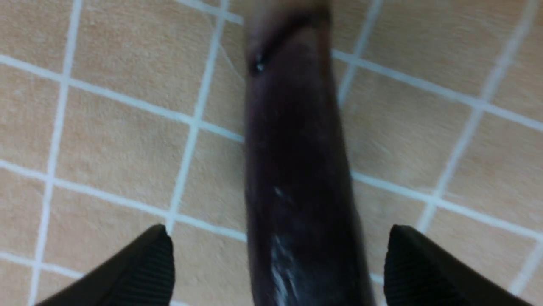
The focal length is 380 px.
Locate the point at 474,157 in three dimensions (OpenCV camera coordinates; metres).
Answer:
(0.080, 0.000, 0.154)

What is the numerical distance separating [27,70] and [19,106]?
0.57 inches

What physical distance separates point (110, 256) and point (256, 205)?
0.285 feet

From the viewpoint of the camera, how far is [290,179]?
111 mm

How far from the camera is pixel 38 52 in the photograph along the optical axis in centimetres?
14.0

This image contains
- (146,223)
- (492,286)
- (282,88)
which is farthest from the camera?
(146,223)

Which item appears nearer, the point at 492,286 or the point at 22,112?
the point at 492,286

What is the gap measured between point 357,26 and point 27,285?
176mm

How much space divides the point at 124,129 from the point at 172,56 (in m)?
0.034

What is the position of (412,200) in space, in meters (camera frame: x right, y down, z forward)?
(0.058, 0.018, 0.159)

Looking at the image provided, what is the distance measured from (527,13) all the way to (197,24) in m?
0.120

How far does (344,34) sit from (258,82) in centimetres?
4.3

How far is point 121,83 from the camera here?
0.472ft

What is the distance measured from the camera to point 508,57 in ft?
0.471

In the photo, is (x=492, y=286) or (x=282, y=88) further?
(x=282, y=88)

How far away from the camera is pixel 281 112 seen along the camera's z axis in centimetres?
11.4

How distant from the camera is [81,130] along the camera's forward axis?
0.149 metres

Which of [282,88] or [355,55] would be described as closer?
[282,88]

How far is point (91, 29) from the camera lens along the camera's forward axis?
0.138 meters

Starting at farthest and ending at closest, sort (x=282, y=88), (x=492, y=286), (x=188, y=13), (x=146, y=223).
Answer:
(x=146, y=223), (x=188, y=13), (x=282, y=88), (x=492, y=286)

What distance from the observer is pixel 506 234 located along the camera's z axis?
0.164m

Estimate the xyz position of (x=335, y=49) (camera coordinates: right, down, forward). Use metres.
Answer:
(0.023, -0.040, 0.142)

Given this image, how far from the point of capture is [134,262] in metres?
0.090
